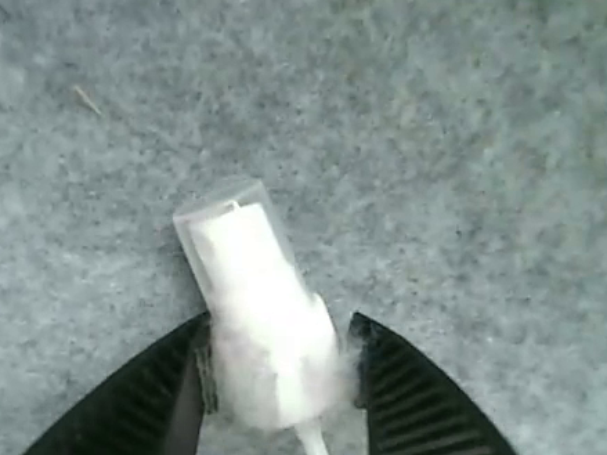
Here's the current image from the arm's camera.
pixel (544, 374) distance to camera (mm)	142
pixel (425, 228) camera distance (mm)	129
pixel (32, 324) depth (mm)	115
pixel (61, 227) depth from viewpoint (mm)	113
